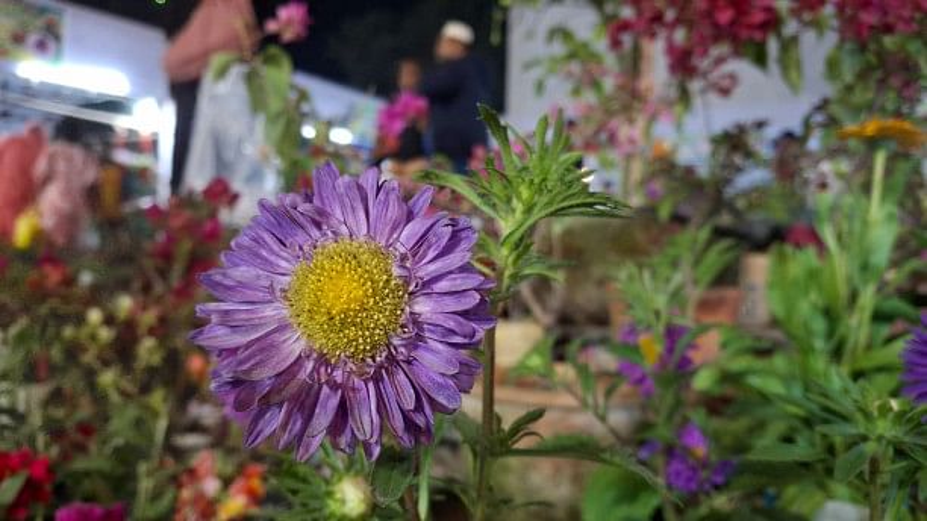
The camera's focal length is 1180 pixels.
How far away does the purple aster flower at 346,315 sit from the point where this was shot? 10.8 inches
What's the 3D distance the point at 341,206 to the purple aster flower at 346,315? 1.0 inches
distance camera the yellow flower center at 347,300 10.8 inches
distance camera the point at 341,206 11.0 inches
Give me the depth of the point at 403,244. 10.8 inches
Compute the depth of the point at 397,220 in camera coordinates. 10.9 inches
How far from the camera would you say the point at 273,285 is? 10.9 inches
